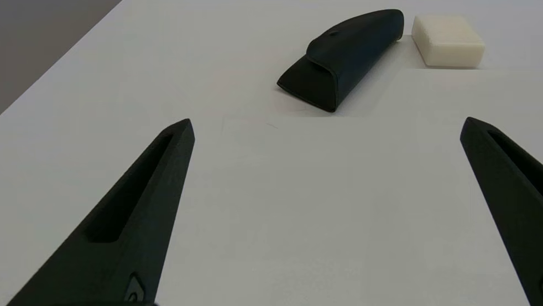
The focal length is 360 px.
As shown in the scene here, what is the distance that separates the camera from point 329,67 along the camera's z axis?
12.23 inches

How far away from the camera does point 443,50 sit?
1.181 ft

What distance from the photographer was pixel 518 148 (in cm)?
9.4

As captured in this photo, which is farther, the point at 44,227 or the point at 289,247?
the point at 44,227

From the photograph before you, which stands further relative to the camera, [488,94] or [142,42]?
[142,42]

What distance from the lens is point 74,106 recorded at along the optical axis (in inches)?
13.92

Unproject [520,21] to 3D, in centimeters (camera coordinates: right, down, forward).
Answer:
(34.7, -18.4, 45.9)

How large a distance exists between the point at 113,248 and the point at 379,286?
0.547 ft

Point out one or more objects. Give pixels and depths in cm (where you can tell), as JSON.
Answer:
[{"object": "glasses case", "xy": [343, 57]}, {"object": "block", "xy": [447, 41], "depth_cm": 36.3}]

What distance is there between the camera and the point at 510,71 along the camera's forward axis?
363mm

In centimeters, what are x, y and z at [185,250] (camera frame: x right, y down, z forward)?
(-5.3, 6.0, 22.9)

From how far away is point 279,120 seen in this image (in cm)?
32.1

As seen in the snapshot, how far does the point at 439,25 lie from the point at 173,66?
0.30 metres

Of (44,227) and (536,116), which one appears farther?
(536,116)

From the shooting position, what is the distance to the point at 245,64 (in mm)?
398

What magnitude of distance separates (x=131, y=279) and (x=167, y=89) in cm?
31.4

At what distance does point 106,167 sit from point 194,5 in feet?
1.10

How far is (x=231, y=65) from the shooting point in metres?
0.40
